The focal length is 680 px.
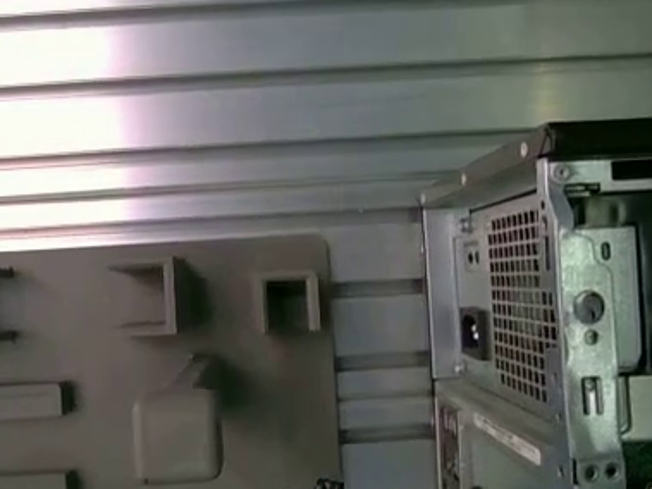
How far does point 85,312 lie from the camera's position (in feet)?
1.17

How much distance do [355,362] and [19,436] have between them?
0.18m

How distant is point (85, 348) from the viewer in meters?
0.35

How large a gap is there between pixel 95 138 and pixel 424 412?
0.23m

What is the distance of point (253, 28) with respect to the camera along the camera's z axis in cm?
37.9

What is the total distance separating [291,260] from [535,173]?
16.2 cm

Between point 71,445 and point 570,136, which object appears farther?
point 71,445

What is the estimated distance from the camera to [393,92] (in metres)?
0.39

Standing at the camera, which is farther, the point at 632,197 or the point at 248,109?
the point at 248,109

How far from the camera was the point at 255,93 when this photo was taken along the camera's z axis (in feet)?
1.24

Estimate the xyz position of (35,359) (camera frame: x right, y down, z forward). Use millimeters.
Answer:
(-156, 61, 351)

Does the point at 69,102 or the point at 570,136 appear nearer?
the point at 570,136

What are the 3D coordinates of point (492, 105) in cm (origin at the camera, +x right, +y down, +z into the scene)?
(9.2, -7.7, 39.1)

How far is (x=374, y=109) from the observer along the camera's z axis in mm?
384

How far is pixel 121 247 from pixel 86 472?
122 millimetres

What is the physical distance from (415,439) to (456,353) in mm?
55

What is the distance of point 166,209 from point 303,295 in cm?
9.0

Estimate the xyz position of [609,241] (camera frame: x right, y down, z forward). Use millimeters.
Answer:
(85, -1, 215)

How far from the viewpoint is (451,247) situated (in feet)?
1.21

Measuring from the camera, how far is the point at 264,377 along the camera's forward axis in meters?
0.36

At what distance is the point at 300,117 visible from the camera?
0.38 m
